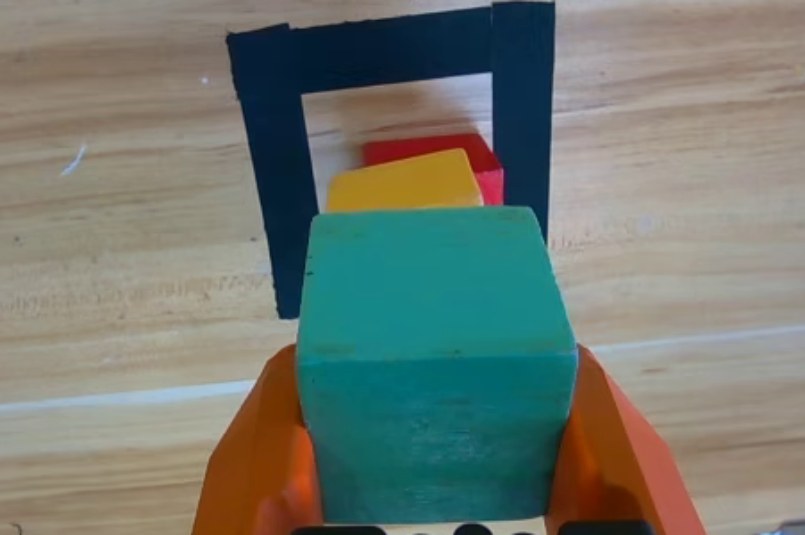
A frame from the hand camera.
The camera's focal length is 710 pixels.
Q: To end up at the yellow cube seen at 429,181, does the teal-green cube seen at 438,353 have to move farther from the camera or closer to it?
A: Farther.
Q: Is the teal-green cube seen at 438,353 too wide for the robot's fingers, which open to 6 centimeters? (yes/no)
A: No.
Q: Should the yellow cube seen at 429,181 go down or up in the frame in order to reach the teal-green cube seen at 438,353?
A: Down.
